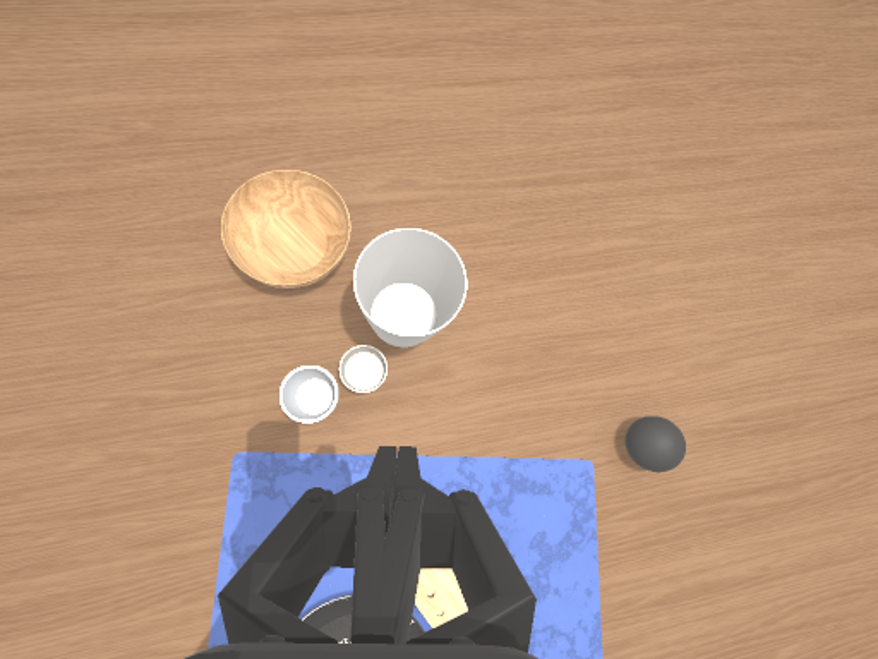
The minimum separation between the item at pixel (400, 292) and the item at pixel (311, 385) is 5.8 centimetres.
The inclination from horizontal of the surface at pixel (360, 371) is 0 degrees.
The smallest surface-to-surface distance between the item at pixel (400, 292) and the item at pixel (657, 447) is 22.4 centimetres.
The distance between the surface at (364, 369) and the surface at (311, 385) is 5.5 centimetres.
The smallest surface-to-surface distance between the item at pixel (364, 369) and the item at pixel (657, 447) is 25.7 centimetres.
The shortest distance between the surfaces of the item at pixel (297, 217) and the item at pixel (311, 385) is 7.9 centimetres.
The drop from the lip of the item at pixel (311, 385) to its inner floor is 3.7 centimetres.
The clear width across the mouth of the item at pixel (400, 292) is 9.2 centimetres.
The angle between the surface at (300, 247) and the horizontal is 0 degrees.
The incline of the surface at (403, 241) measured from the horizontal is 85 degrees.
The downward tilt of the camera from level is 75 degrees.
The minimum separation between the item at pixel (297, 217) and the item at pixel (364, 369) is 7.5 centimetres.
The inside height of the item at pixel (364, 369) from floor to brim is 1.9 centimetres.
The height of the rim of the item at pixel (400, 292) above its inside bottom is 11.1 centimetres.
